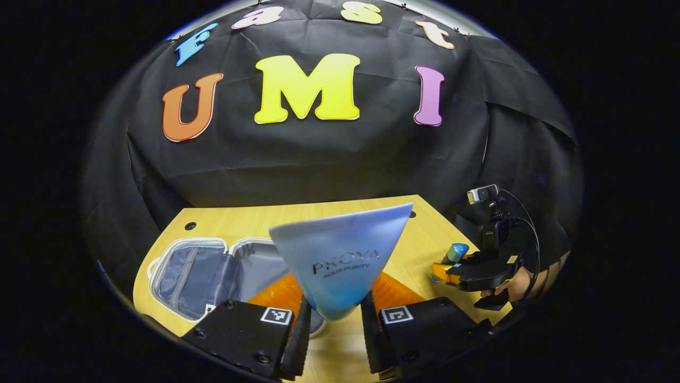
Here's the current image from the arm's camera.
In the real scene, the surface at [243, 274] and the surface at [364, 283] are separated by 0.347 meters, point to point.
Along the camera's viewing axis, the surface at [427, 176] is 0.629 meters out.
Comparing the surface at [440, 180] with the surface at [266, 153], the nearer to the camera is the surface at [266, 153].
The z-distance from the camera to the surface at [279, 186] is 0.559 meters.
